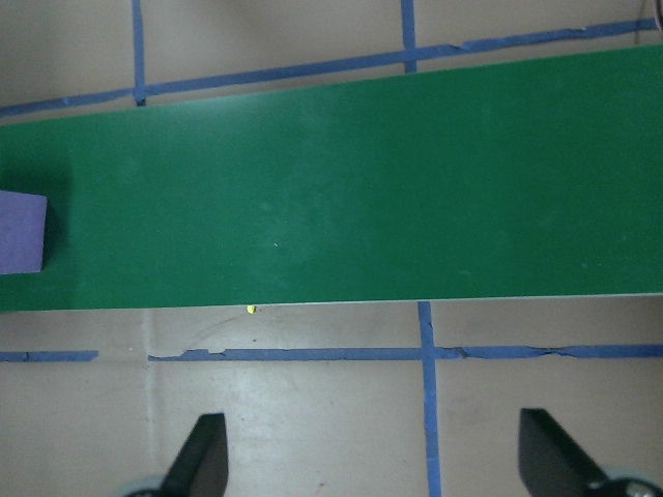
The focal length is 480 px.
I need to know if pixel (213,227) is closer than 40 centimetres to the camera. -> Yes.
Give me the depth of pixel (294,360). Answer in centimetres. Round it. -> 41 centimetres.
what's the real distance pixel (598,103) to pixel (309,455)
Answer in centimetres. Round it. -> 35 centimetres.
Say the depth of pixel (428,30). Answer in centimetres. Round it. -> 38 centimetres.
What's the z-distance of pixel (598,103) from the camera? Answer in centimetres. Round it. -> 30 centimetres.
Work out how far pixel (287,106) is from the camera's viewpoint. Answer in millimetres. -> 335 millimetres.
